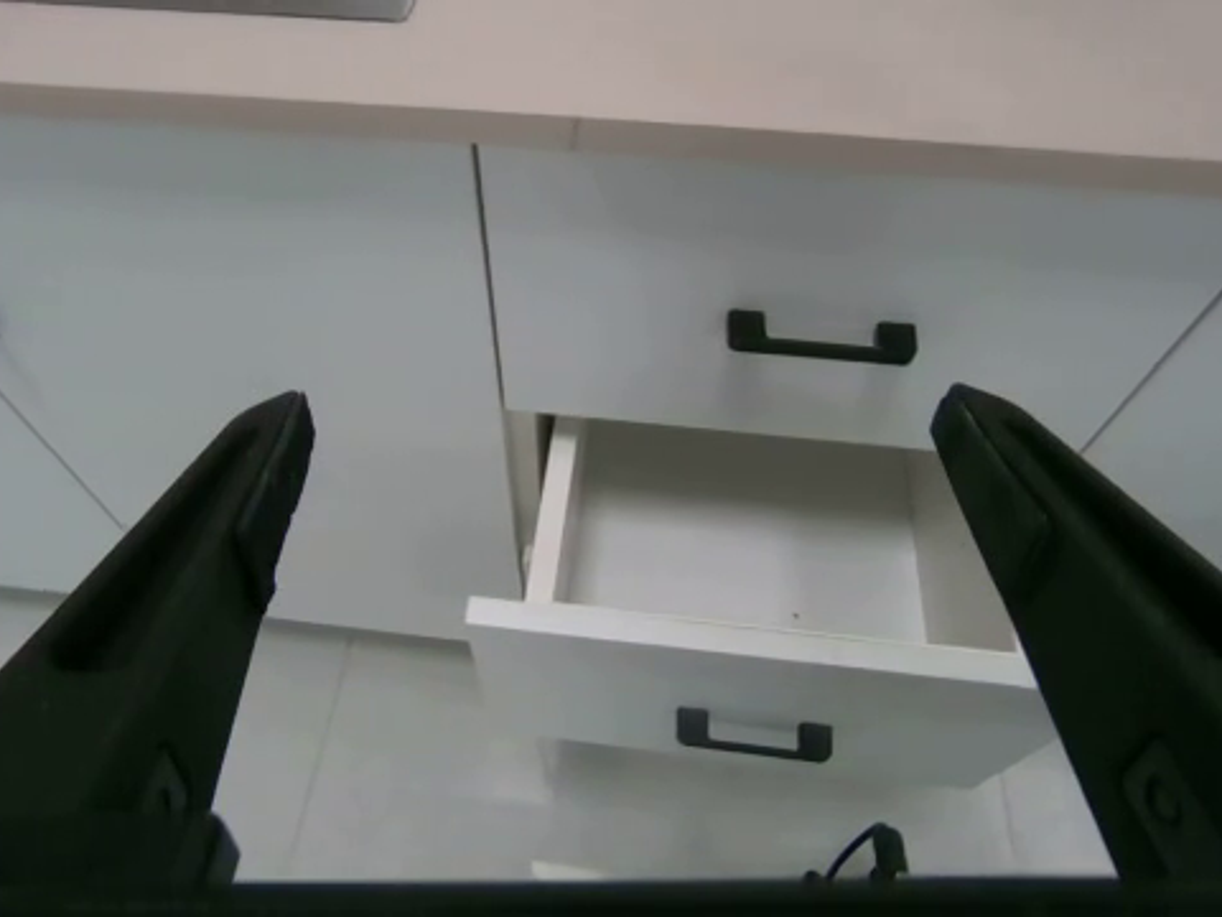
The distance from the camera to the drawer near [1050, 281] is thirty-nine centimetres.
From one end to the other, the drawer near [1050, 281] is roughly thirty-five centimetres.
